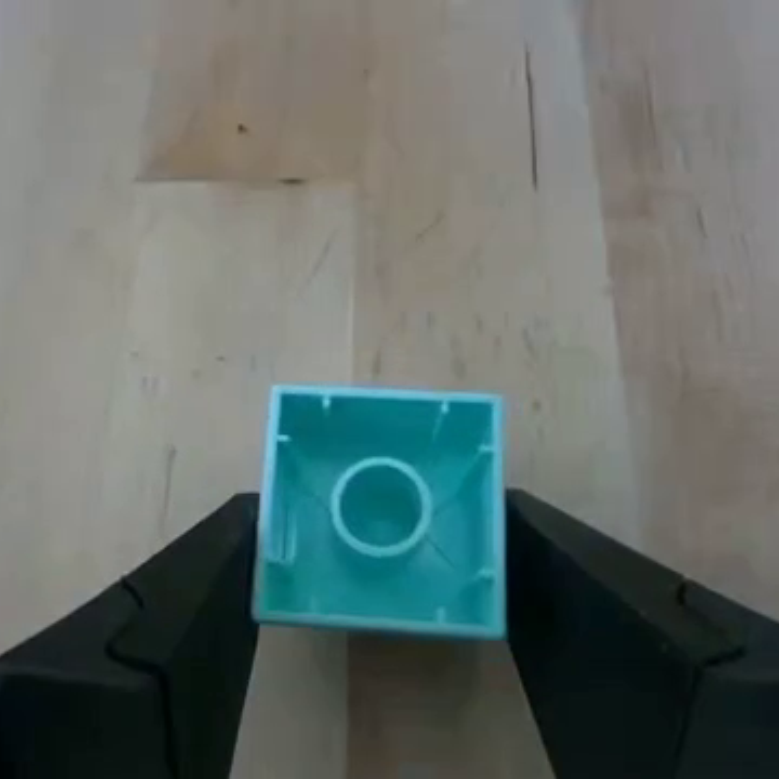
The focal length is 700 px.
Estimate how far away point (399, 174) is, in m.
0.14
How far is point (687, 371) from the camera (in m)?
0.12
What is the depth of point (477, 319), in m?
0.12
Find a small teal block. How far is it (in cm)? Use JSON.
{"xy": [381, 513], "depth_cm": 9.8}
